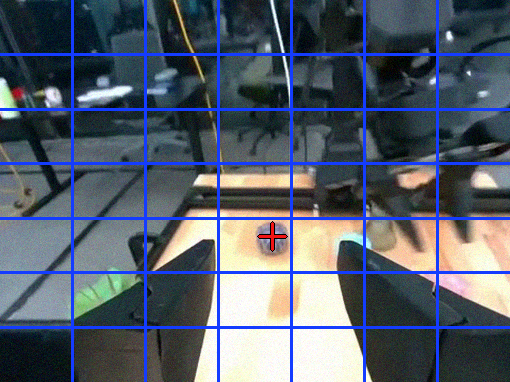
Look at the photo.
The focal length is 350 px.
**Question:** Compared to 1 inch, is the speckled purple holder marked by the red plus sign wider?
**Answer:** Yes

